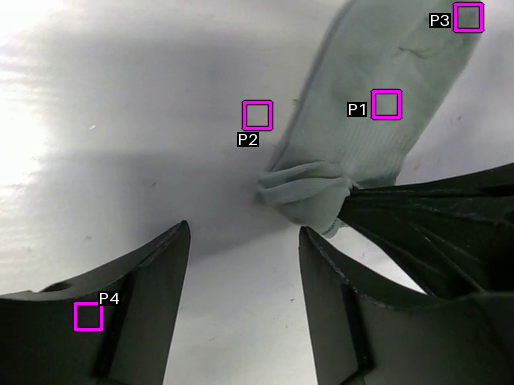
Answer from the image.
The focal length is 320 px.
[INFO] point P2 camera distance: 14.4 cm.
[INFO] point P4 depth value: 6.0 cm.
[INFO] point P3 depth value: 16.2 cm.
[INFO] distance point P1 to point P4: 16.7 cm.
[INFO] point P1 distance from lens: 17.0 cm.
